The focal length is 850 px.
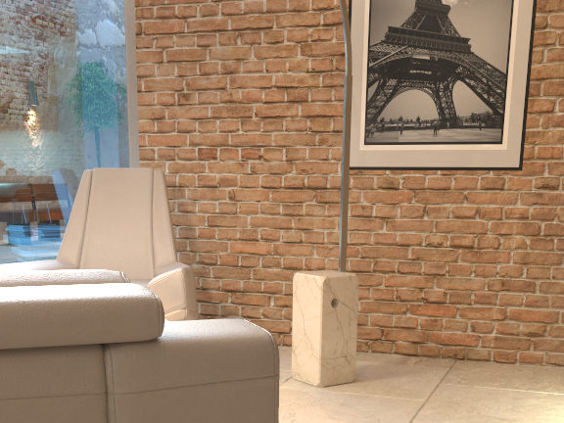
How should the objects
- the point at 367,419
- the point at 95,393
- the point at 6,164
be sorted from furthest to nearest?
1. the point at 6,164
2. the point at 367,419
3. the point at 95,393

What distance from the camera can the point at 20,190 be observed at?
5.56 meters

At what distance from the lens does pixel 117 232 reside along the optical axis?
15.5 feet

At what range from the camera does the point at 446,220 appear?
4.59 metres

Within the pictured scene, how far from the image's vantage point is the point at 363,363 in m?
4.47

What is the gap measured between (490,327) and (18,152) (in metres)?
3.10

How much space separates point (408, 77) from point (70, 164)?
2133 millimetres

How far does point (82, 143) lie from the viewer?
540 centimetres

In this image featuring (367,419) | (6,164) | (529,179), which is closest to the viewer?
(367,419)

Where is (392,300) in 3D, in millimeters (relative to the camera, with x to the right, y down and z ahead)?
(602, 478, 4696)

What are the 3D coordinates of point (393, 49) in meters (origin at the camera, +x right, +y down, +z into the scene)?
(0.56, -0.79, 4.65)

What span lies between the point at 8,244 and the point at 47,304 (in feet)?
13.9

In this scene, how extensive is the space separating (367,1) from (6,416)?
3552 millimetres

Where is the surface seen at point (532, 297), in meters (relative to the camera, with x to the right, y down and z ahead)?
(1.29, 0.44, 4.46)

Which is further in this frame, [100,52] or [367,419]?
[100,52]

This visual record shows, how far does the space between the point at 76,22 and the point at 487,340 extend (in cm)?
301

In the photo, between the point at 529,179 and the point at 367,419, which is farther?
the point at 529,179

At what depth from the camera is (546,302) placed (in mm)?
4433

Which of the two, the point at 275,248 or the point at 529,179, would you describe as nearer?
the point at 529,179

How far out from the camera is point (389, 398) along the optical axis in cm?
375

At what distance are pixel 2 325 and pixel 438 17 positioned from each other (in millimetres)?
3473

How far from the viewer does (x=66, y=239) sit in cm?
472

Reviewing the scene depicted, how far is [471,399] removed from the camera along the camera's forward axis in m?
3.75
